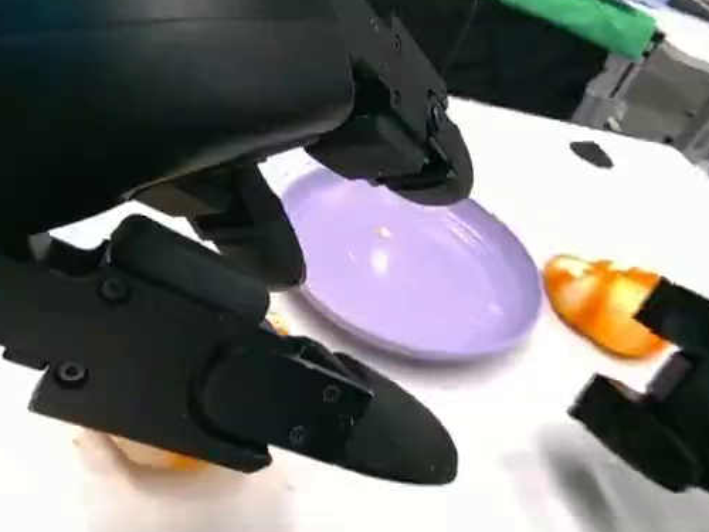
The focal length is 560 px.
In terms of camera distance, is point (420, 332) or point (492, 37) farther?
point (492, 37)

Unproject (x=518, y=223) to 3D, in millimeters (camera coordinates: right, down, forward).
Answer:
(148, -39, 504)

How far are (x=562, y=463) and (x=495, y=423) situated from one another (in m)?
0.043

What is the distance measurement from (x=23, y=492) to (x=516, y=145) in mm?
560

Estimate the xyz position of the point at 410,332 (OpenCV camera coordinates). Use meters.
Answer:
(0.036, 0.043, 0.358)

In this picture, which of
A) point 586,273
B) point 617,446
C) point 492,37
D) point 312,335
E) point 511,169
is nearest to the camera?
point 617,446

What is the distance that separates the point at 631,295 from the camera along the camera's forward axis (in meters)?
0.395

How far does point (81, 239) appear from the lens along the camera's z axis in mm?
344

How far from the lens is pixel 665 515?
0.310 metres

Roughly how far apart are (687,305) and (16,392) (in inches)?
12.31

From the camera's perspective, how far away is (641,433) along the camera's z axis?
24.8cm

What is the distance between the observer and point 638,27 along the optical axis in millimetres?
889

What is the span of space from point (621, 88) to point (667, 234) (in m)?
0.509

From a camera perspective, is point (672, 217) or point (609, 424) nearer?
point (609, 424)

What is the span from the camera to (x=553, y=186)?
22.76 inches

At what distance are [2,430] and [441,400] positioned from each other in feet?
0.736

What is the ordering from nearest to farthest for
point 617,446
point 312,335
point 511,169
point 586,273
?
point 617,446, point 312,335, point 586,273, point 511,169

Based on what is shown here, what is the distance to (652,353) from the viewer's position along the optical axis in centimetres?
40.7

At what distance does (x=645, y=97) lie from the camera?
2309 mm

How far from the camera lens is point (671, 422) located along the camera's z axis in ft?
0.823

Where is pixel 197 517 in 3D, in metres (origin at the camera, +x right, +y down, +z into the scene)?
(-0.069, 0.111, 0.244)

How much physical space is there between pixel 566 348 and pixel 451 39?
2.122 ft

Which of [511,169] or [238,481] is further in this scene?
[511,169]
